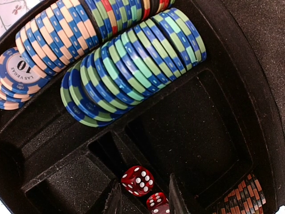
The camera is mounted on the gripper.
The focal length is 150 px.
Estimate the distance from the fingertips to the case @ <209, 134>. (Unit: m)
roughly 0.063 m
